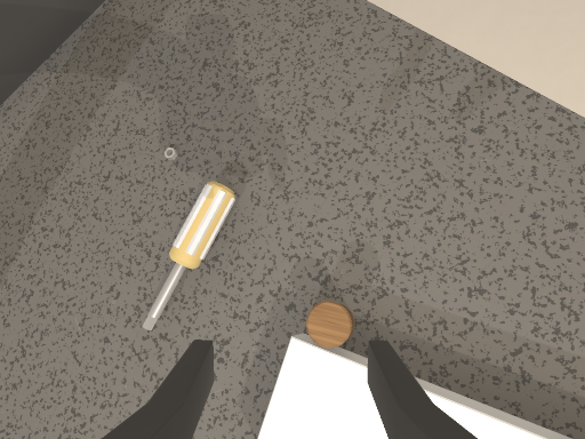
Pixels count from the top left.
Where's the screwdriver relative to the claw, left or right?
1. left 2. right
1.

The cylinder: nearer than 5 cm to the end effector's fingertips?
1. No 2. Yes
1.

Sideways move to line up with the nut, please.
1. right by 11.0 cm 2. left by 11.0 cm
2.

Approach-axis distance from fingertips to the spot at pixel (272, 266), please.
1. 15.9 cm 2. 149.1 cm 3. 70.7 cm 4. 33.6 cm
1.

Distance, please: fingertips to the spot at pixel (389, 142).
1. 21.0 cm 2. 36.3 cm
1.

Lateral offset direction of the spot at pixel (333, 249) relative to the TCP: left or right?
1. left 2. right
2.

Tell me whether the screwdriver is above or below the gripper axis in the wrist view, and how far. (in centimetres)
up by 1.0 cm

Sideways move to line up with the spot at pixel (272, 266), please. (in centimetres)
left by 1.4 cm

